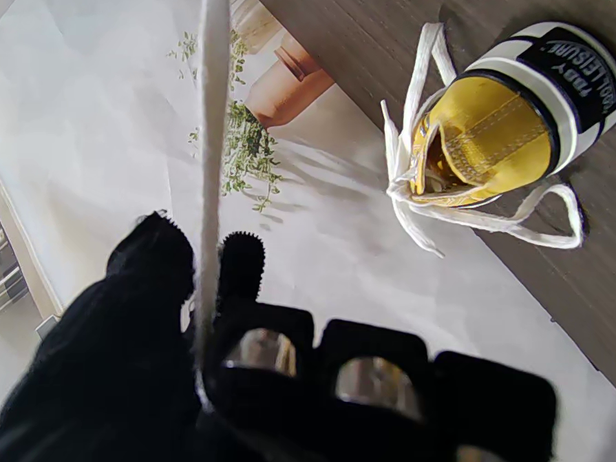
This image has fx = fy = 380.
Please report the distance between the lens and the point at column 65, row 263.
Approximately 54 cm.
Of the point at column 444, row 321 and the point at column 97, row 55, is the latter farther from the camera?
Yes.
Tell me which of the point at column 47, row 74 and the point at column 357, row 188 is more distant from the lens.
Farther: the point at column 47, row 74
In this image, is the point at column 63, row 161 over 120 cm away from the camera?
No.
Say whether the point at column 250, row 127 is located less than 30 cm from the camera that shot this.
No.
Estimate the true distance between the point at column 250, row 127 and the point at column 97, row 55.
It comes to 29 cm.
